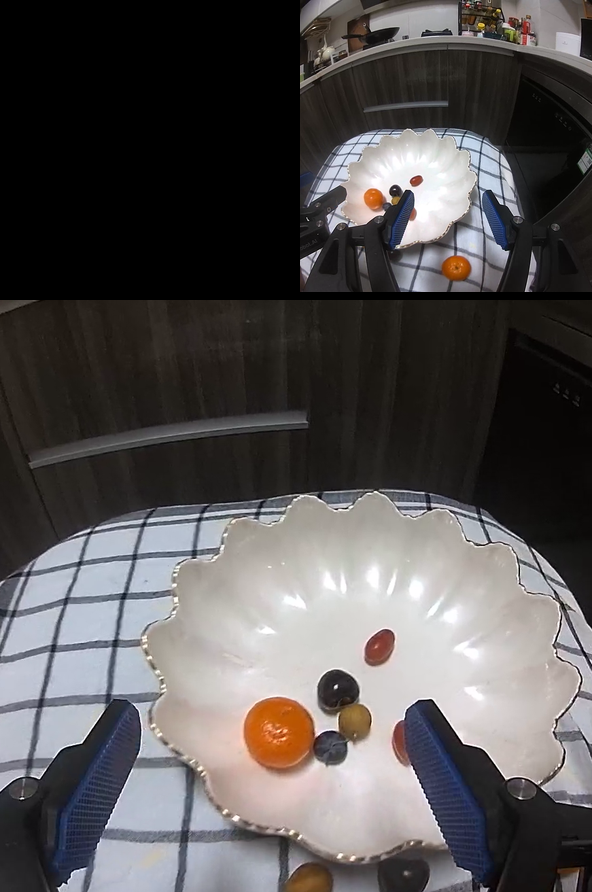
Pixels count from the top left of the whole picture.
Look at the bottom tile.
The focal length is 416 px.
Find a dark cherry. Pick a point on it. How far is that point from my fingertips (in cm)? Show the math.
Where the fingertips would meet: at (271, 704), depth ≈ 13.1 cm
Dark cherry: at (339, 689), depth ≈ 26.6 cm
Ahead = object depth − fingertip depth = 26.6 − 13.1 = 13.5 cm
Right of the fingertips ≈ 4.4 cm
Down from the fingertips ≈ 2.6 cm
Straight-line distance = √(ahead² + right² + down²) = √(13.5² + 4.4² + 2.6²) = 14.4 cm
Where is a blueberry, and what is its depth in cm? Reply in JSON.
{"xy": [330, 747], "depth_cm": 24.6}
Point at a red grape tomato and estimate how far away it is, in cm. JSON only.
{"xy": [380, 645], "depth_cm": 29.6}
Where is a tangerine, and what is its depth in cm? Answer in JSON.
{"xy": [279, 732], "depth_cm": 23.3}
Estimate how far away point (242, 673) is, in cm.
30.0
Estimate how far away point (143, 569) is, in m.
0.388
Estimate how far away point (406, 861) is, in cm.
19.4
